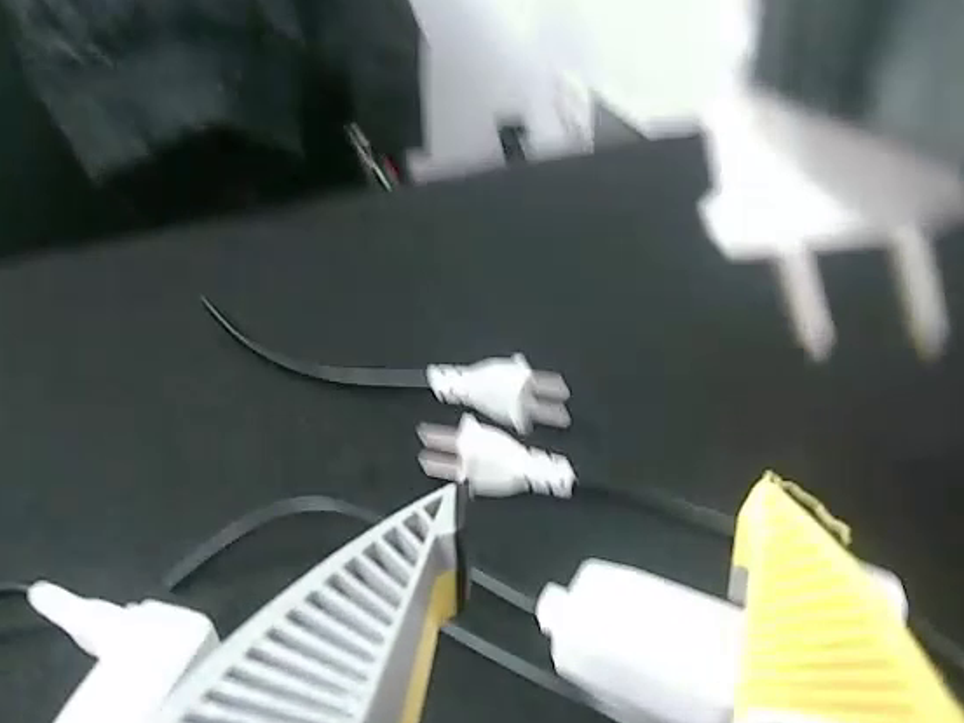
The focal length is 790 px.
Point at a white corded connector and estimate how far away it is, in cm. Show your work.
Position in the image: (515, 394)
Opposite edges: (445, 403), (566, 387)
Apparent size = √((566 − 445)² + (403 − 387)²) = 122 px
Physical size ≈ 5.1 cm
Distance from the camera = focal length × physical size ÷ apparent size = 790 × 5.1 ÷ 122 = 33.0 cm
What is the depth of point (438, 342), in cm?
35.4
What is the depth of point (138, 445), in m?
0.305
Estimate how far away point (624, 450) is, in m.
0.301
